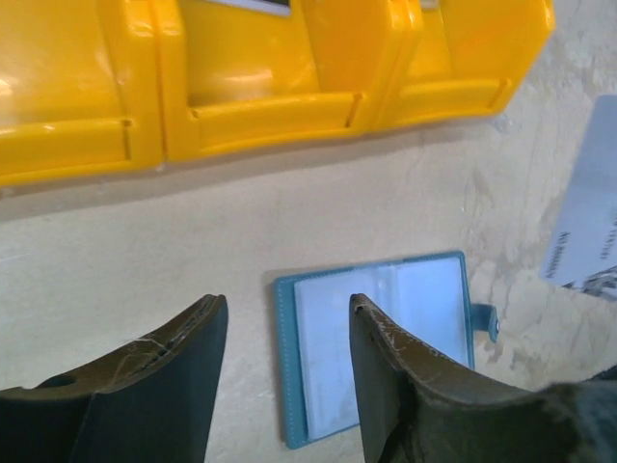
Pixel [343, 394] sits 0.267 metres from the camera.
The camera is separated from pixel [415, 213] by 0.301 metres.
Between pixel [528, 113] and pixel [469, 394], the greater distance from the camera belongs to pixel [528, 113].
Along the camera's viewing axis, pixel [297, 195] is 0.261 metres out.
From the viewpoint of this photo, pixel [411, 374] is 0.076 metres away.
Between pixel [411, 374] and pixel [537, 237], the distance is 0.334 metres.
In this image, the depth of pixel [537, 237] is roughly 0.357 metres.
